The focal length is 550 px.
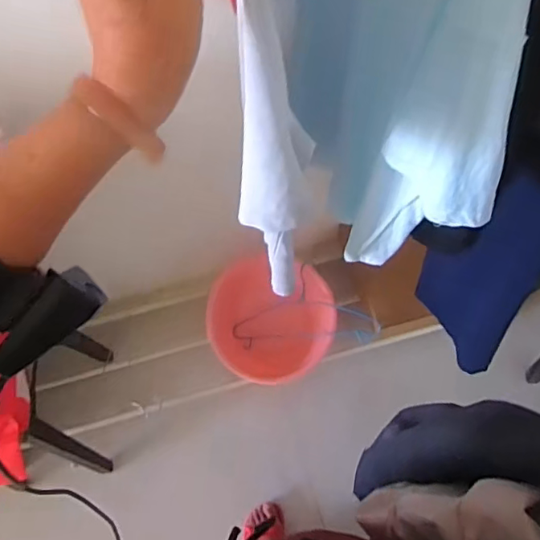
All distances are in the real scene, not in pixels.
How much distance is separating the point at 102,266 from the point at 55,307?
1.130 meters

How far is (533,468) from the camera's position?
492 millimetres

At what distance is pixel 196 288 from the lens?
4.681ft

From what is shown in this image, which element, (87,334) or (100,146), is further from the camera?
(87,334)

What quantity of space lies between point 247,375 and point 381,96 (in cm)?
91.9

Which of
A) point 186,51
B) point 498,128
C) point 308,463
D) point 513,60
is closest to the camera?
point 186,51

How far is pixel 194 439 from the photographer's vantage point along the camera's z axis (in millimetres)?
1360

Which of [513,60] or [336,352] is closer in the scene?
[513,60]

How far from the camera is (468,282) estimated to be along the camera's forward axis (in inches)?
38.68

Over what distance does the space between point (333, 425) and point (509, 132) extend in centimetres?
97.5

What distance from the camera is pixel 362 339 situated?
1.344 metres

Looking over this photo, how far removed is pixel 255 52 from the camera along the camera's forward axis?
353 mm

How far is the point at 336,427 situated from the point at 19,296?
113.5cm

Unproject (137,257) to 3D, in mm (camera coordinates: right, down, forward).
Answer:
(-341, -32, 1409)

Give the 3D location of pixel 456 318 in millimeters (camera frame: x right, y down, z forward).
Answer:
(358, 93, 1053)

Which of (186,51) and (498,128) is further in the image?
(498,128)

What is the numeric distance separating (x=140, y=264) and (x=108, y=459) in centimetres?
48.1

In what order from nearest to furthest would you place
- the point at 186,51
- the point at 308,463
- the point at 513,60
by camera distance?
the point at 186,51
the point at 513,60
the point at 308,463

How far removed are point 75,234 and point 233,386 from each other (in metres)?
0.542

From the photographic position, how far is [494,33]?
0.420 m

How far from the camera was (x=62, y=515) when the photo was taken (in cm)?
119.4

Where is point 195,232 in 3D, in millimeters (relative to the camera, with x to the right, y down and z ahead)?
(-190, -95, 1404)

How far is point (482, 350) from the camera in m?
1.014
